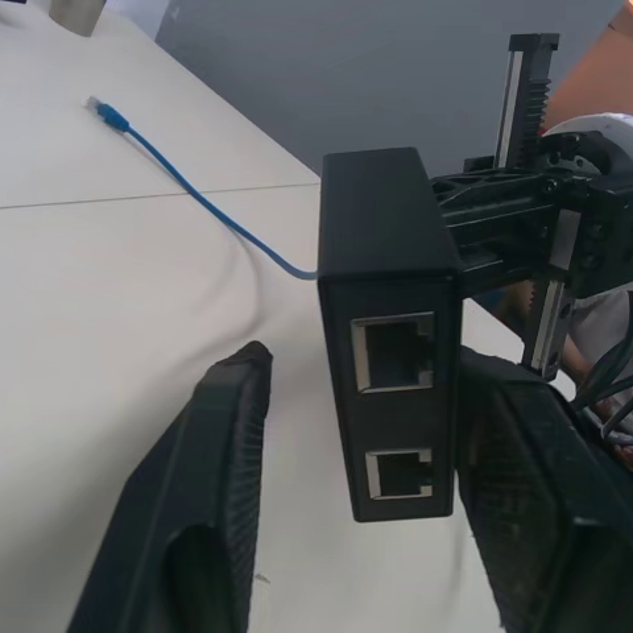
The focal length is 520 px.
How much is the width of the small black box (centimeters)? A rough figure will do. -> 2 centimeters
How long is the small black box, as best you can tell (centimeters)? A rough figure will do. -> 8 centimeters
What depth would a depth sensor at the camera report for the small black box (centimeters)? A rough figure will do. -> 8 centimeters
